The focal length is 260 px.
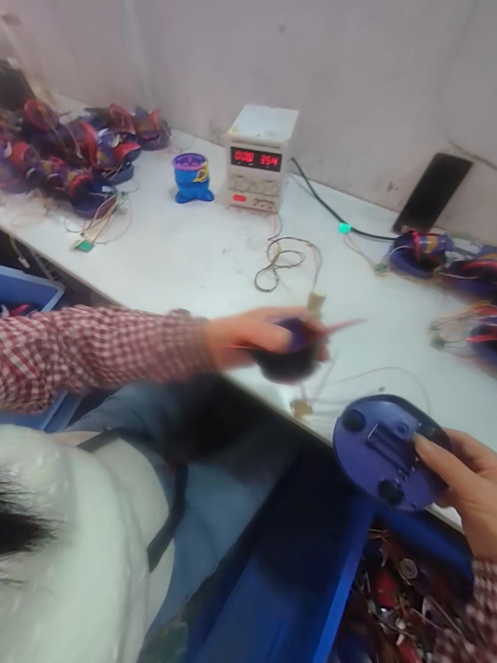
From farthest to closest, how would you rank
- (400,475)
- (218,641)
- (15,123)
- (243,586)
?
1. (15,123)
2. (243,586)
3. (218,641)
4. (400,475)

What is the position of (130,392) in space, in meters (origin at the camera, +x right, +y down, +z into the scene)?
(-0.244, 0.127, 0.538)

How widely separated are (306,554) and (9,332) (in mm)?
669

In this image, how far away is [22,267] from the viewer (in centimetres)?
61.2

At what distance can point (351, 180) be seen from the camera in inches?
26.24

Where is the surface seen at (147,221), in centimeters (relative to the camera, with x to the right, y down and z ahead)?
(-23.3, -25.4, 60.1)

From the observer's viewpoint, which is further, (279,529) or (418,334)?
(279,529)

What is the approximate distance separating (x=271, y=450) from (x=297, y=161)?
757mm

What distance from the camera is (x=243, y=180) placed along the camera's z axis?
1.891 ft

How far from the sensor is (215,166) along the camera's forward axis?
0.773m

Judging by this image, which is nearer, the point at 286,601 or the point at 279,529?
the point at 286,601

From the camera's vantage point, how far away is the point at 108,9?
2.304ft

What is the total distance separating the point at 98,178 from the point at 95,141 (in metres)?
0.094

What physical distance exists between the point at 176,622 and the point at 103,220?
3.676ft

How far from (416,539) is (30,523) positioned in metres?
0.579

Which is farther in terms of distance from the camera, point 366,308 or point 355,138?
point 355,138

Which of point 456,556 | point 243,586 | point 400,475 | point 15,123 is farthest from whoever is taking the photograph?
point 15,123

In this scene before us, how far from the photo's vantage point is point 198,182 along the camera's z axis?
608 mm

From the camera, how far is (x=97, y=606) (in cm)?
19.2

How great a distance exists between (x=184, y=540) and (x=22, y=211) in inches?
29.86

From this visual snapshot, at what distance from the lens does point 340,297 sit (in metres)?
0.522

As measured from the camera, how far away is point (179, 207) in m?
0.634

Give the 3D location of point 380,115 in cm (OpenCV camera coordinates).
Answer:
(28.1, -45.9, 55.2)
